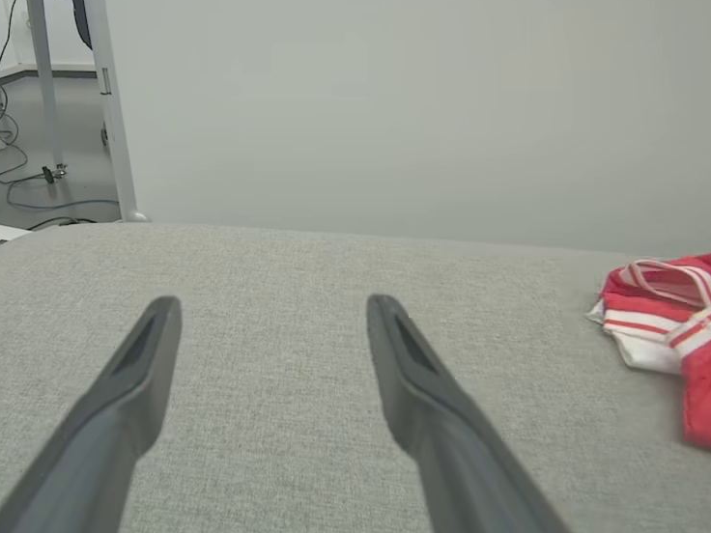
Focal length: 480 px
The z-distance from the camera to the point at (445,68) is 0.583 m.
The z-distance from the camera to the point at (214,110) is 0.609 m.
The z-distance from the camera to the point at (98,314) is 0.295 m.
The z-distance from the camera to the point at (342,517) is 0.201 m.
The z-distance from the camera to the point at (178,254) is 0.376 m.
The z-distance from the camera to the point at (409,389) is 0.082 m.
